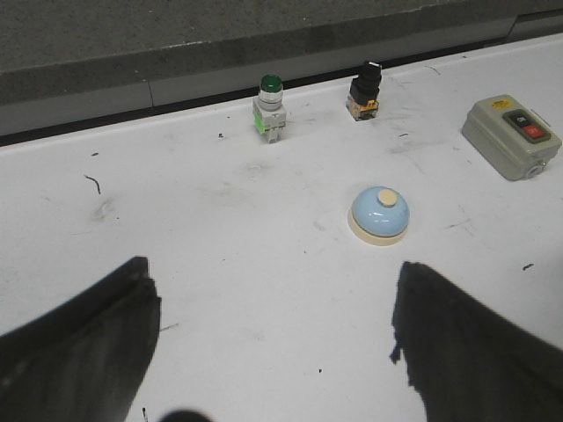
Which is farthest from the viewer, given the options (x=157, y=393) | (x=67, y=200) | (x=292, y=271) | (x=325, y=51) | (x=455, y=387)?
(x=325, y=51)

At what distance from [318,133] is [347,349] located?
0.897ft

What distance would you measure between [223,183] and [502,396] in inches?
16.91

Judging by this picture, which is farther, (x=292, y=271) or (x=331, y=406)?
(x=292, y=271)

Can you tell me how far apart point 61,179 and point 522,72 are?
2.171 ft

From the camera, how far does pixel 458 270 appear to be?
437 mm

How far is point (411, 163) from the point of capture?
52.7cm

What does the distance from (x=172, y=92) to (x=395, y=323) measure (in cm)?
48.5

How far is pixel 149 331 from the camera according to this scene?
0.104 meters

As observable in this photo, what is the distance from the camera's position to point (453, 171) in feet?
1.716

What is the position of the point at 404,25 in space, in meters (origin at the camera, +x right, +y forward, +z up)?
(0.165, 0.586, 0.225)

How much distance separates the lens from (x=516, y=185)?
516 millimetres

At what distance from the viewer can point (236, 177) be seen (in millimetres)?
494

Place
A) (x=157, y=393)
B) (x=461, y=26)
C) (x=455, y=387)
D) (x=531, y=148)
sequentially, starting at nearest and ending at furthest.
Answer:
(x=455, y=387) → (x=157, y=393) → (x=531, y=148) → (x=461, y=26)

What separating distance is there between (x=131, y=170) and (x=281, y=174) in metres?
0.169

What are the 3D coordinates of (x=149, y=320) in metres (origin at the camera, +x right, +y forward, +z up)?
(-0.032, 0.104, -0.031)

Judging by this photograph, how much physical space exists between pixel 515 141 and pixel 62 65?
498 millimetres

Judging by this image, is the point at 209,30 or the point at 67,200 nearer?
the point at 67,200

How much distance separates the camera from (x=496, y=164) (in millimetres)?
526

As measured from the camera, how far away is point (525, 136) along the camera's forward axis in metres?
0.492

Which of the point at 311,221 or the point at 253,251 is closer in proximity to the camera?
the point at 253,251

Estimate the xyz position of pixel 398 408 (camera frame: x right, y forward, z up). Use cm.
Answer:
(9.3, 35.0, -17.5)

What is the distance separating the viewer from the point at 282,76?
23.35 inches
